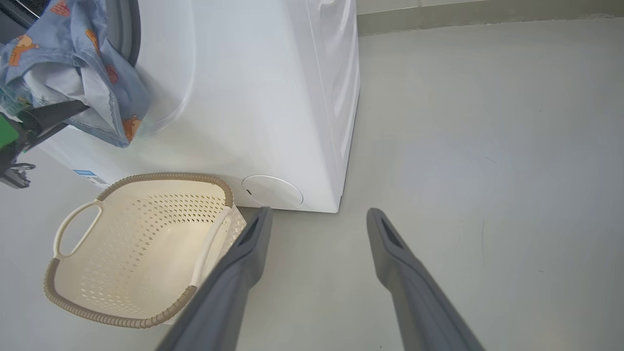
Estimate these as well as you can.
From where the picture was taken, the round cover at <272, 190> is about 37.9 cm away.
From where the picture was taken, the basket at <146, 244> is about 46.0 cm away.
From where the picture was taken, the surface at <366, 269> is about 34.1 cm away.
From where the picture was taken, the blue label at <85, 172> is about 46.8 cm away.
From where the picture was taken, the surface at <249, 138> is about 29.0 cm away.
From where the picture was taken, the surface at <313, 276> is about 35.2 cm away.
